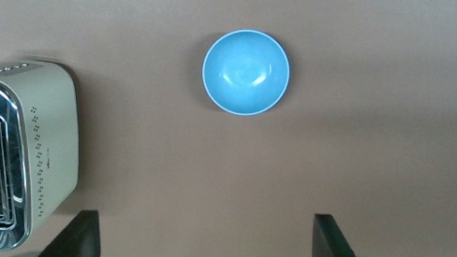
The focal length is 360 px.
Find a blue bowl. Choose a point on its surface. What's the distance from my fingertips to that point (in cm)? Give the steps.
Where the fingertips would meet: pixel (206, 233), depth ≈ 16.4 cm
Blue bowl: pixel (246, 64), depth ≈ 61.1 cm
Ahead = object depth − fingertip depth = 61.1 − 16.4 = 44.7 cm
Right of the fingertips ≈ 3.9 cm
Down from the fingertips ≈ -11.5 cm
Straight-line distance = √(ahead² + right² + down²) = √(44.7² + 3.9² + (-11.5)²) = 46.3 cm
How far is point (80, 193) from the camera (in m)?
0.679
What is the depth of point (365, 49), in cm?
60.5
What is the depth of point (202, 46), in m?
0.615
